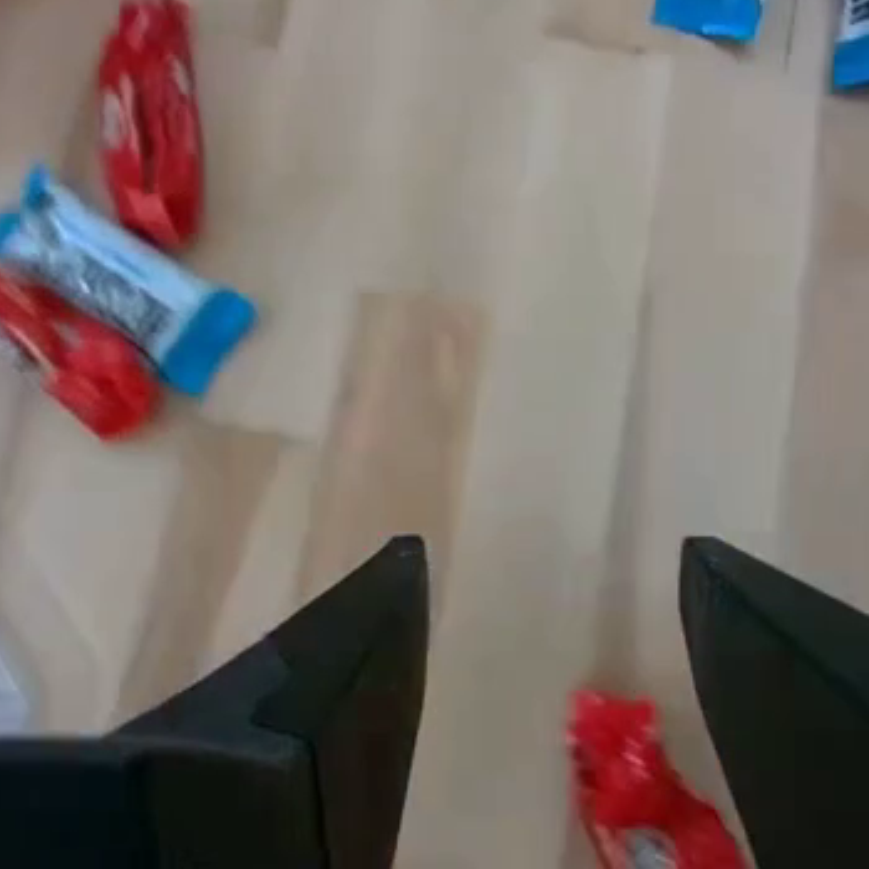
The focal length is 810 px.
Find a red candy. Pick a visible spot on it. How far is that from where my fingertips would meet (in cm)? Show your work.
Where the fingertips would meet: at (558, 569), depth ~ 11.0 cm
Red candy: at (639, 783), depth ~ 19.6 cm
Ahead = object depth - fingertip depth = 19.6 - 11.0 = 8.6 cm
Right of the fingertips ~ 2.8 cm
Down from the fingertips ~ 6.7 cm
Total distance = sqrt(ahead**2 + right**2 + down**2) = sqrt(8.6**2 + 2.8**2 + 6.7**2) = 11.3 cm
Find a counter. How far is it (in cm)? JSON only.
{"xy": [425, 348], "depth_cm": 24.3}
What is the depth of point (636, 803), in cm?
19.4
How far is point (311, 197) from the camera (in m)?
0.256
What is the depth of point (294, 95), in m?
0.263
